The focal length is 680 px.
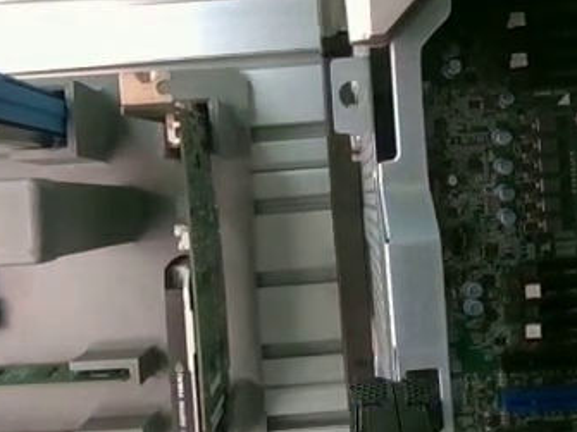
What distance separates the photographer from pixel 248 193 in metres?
0.37

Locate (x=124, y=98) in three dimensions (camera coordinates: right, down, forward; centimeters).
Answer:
(-5.9, -4.3, 25.1)

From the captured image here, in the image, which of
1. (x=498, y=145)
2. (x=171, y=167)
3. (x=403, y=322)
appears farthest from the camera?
(x=171, y=167)

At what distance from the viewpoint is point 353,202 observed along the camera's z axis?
1.157 feet

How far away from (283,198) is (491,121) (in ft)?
0.39

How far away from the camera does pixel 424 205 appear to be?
0.689 ft

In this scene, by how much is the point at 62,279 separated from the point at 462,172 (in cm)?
22.0

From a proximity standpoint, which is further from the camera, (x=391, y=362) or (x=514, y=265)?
(x=514, y=265)

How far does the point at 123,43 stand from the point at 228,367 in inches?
7.23

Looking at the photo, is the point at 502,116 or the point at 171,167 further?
the point at 171,167

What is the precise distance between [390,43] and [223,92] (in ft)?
0.56

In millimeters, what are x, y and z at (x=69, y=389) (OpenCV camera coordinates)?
(-116, 93, 376)

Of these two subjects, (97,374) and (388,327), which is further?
(97,374)

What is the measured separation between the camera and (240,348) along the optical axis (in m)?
0.37

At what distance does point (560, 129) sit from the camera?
343 millimetres

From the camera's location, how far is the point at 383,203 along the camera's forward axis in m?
0.21

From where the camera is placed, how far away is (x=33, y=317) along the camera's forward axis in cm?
37.7

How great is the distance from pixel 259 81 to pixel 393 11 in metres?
0.18

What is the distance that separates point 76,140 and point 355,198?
0.461ft

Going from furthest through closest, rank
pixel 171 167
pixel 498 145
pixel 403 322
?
pixel 171 167, pixel 498 145, pixel 403 322

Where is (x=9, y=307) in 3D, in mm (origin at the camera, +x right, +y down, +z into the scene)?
(-149, 49, 378)

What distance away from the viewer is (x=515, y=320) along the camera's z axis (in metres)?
0.35

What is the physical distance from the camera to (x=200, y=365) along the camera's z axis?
0.30 meters
